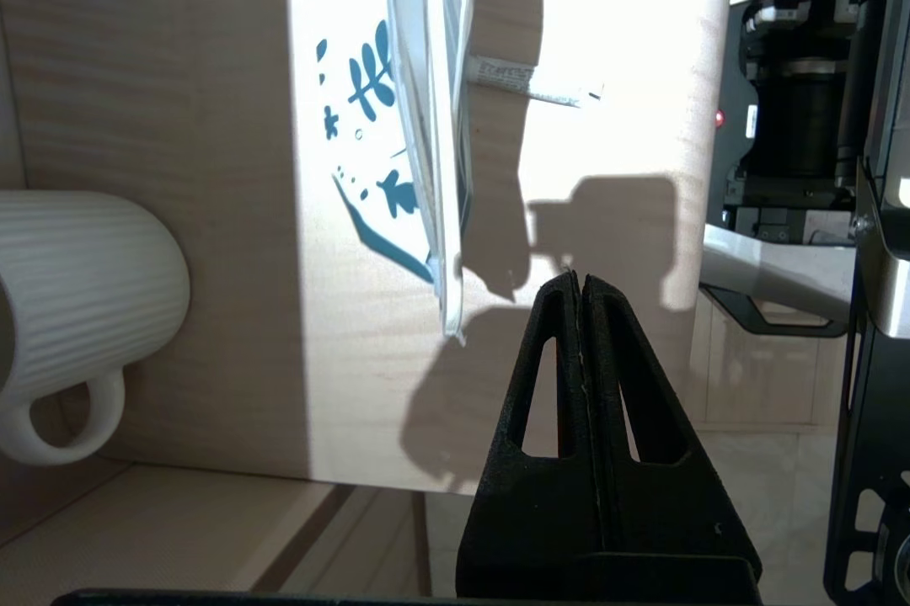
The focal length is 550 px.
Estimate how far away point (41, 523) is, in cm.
26.6
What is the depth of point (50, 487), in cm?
29.3
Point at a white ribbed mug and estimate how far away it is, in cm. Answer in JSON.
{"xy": [90, 280], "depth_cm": 23.3}
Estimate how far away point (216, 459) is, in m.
0.315
